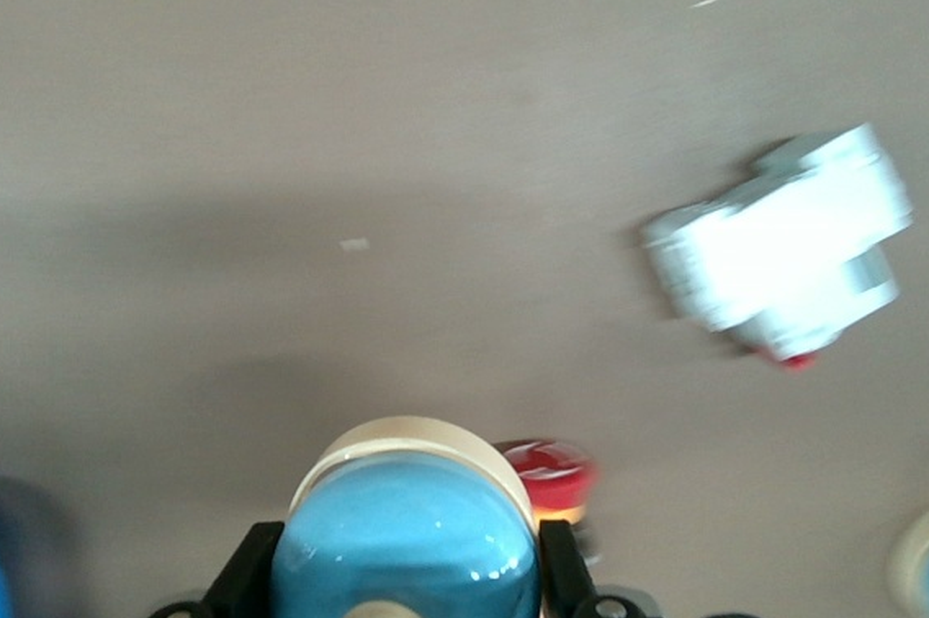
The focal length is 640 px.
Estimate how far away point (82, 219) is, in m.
0.250
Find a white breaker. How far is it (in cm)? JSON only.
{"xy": [784, 247], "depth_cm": 23.1}
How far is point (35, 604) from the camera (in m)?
0.281
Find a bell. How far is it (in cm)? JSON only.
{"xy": [408, 568], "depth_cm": 12.5}
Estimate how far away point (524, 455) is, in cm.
26.5
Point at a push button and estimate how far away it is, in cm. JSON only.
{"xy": [543, 470], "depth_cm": 25.6}
